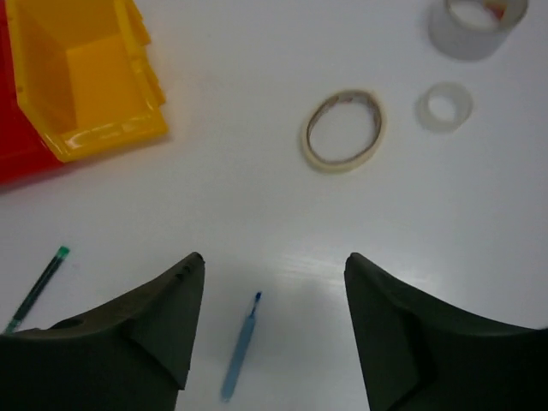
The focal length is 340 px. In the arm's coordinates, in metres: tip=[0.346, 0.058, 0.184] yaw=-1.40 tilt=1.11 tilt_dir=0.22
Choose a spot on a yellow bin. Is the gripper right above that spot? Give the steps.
Yellow bin: at (90, 94)
Spot straight below the gripper: (294, 282)
Error right in the image ≈ -0.243 m
Error up in the image ≈ 0.223 m
Image right, in the arm's axes = (cos(yaw), sin(yaw)) = (cos(-1.40), sin(-1.40)) = (0.170, -0.985)
Image up, in the arm's axes = (-sin(yaw), cos(yaw)) = (0.985, 0.170)
Move = error right × image right + error up × image up = -0.243 × (0.170, -0.985) + 0.223 × (0.985, 0.170) = (0.178, 0.277) m
New position = tip + move = (0.346, 0.058) + (0.178, 0.277) = (0.524, 0.335) m
Length of the move = √(0.178² + 0.277²) = 0.329 m
Lined up (within 0.02 m)? 0.329 ≥ 0.02, so no
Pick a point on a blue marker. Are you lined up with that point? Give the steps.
Blue marker: at (231, 378)
Spot straight below the gripper: (294, 282)
Error right in the image ≈ -0.062 m
Error up in the image ≈ -0.089 m
Image right, in the arm's axes = (cos(yaw), sin(yaw)) = (cos(-1.40), sin(-1.40)) = (0.170, -0.985)
Image up, in the arm's axes = (-sin(yaw), cos(yaw)) = (0.985, 0.170)
Move = error right × image right + error up × image up = -0.062 × (0.170, -0.985) + (-0.089) × (0.985, 0.170) = (-0.098, 0.046) m
New position = tip + move = (0.346, 0.058) + (-0.098, 0.046) = (0.248, 0.104) m
Length of the move = √((-0.098)² + 0.046²) = 0.108 m
Lined up (within 0.02 m)? 0.108 ≥ 0.02, so no
